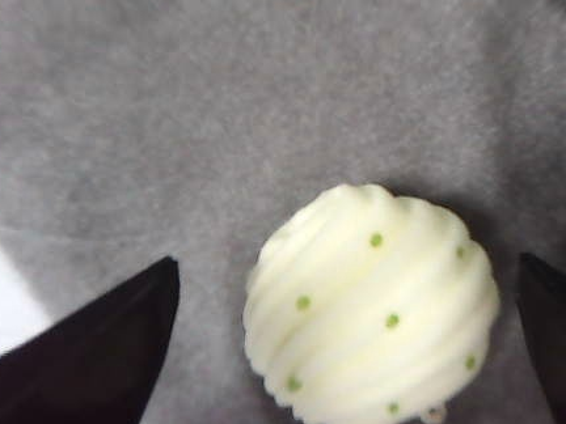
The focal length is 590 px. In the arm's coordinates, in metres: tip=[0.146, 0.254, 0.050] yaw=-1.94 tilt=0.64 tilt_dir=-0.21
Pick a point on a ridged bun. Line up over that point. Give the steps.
Ridged bun: at (370, 313)
Going straight down, the gripper lands at: (351, 275)
Gap right in the image ≈ 0.005 m
Gap up in the image ≈ -0.007 m
Image right, in the arm's axes = (cos(yaw), sin(yaw)) = (cos(-1.94), sin(-1.94)) = (-0.361, -0.933)
Image up, in the arm's axes = (-sin(yaw), cos(yaw)) = (0.933, -0.361)
Move = gap right × image right + gap up × image up = 0.005 × (-0.361, -0.933) + (-0.007) × (0.933, -0.361) = (-0.008, -0.002) m
New position = tip + move = (0.146, 0.254) + (-0.008, -0.002) = (0.138, 0.252) m
Length of the move = √((-0.008)² + (-0.002)²) = 0.008 m
Lined up already (within 0.02 m)? 0.008 < 0.02, so yes
